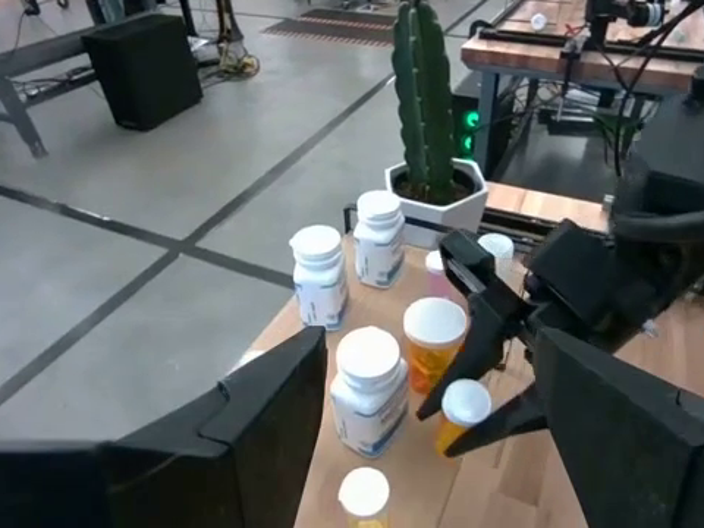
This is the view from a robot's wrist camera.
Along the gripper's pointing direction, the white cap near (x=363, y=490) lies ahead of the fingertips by 4.0 inches.
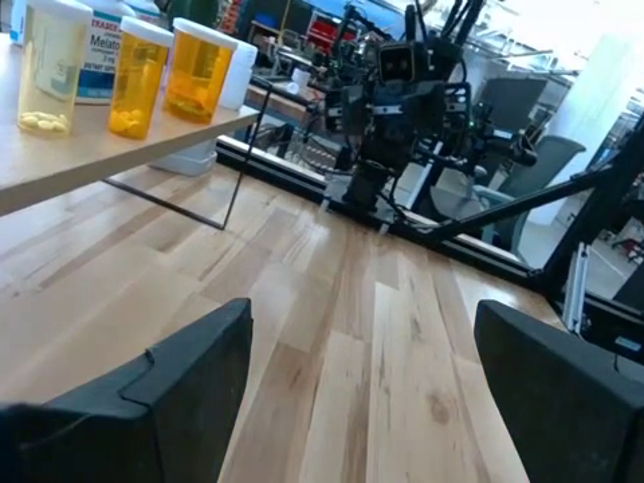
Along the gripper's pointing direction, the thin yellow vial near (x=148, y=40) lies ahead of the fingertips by 6.0 inches.
